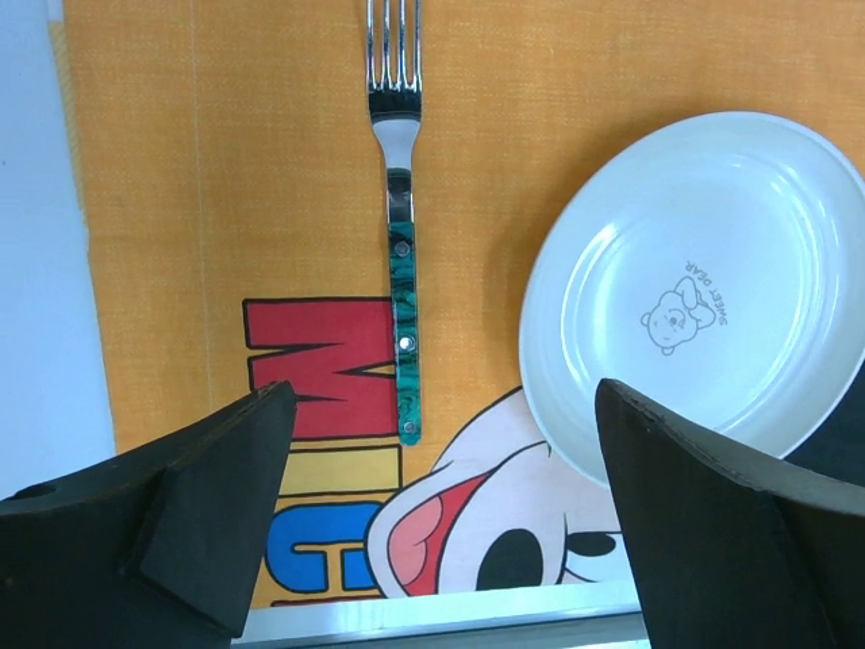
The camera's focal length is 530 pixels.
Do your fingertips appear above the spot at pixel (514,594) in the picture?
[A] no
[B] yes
B
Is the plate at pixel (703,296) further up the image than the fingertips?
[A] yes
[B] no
A
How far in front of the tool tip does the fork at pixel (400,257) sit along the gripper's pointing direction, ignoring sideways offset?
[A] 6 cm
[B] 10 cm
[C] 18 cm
B
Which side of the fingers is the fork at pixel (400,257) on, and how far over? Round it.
Left by 2 cm.
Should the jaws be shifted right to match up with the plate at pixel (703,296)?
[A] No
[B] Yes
B
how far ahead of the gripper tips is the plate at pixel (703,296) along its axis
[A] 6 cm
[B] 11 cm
B
